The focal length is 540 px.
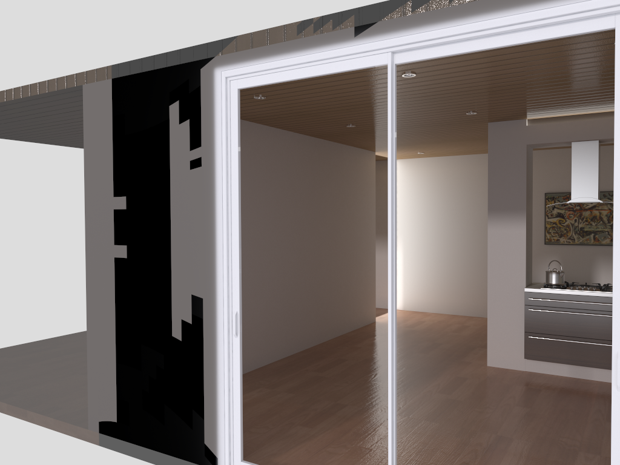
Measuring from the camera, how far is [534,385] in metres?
5.29

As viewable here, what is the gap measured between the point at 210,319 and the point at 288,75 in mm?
1627

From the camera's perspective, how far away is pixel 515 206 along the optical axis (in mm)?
5791

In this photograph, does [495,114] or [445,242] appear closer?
[495,114]

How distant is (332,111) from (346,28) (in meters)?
2.31

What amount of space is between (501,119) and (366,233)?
304cm

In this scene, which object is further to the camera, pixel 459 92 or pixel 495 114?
pixel 495 114

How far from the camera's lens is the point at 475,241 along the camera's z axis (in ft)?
29.3

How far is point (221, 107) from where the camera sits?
3435 mm

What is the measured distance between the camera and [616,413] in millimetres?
2368

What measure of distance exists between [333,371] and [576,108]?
360 cm

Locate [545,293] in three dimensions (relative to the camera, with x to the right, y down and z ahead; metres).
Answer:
(2.45, 0.63, 5.58)

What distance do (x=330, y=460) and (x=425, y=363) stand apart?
2693mm

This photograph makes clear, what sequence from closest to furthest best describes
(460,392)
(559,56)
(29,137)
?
(559,56), (460,392), (29,137)

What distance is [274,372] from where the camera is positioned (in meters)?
5.80

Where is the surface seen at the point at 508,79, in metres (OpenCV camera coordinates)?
(1.51, -1.16, 4.07)

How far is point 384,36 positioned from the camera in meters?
2.84

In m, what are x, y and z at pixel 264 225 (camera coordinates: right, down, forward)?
(-0.51, -0.08, 6.03)

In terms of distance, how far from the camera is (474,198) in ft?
29.3

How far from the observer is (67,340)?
289 inches

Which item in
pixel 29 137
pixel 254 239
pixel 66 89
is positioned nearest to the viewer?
pixel 66 89

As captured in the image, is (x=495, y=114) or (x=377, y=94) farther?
(x=495, y=114)

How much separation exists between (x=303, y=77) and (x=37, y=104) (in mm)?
2983
